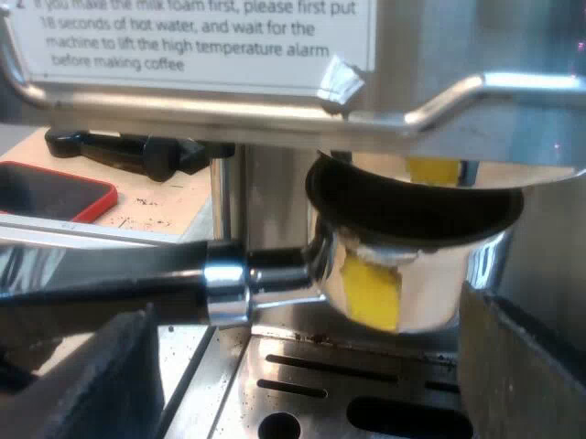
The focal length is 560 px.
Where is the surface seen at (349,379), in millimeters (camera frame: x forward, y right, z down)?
(276, 24, 74)

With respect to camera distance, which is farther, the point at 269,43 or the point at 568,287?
the point at 568,287

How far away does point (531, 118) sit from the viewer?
10.0 centimetres

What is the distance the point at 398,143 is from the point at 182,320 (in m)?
0.09

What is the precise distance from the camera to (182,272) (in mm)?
165

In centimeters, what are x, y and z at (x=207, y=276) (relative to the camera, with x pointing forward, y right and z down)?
(16.5, -2.8, 1.4)

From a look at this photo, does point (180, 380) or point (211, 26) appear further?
point (180, 380)

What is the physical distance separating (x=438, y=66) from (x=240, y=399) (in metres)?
0.21

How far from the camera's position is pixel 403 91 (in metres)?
0.10

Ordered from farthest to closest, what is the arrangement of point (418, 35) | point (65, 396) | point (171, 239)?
point (171, 239), point (418, 35), point (65, 396)

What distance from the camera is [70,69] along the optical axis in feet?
0.37

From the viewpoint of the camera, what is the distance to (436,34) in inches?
3.74

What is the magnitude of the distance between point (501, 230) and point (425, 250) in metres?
0.02

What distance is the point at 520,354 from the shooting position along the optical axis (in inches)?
3.46

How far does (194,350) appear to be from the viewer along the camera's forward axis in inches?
11.77

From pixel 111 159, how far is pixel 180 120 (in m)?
0.46

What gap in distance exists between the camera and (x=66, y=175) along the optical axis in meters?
0.52

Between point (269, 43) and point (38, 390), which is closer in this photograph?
point (38, 390)

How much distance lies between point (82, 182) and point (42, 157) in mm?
91

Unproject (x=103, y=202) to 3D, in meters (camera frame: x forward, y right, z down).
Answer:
(0.484, -0.170, -0.023)

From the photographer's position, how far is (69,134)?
56.4 centimetres

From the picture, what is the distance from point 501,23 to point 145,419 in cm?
9.0

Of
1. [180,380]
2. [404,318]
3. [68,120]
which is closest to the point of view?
[68,120]
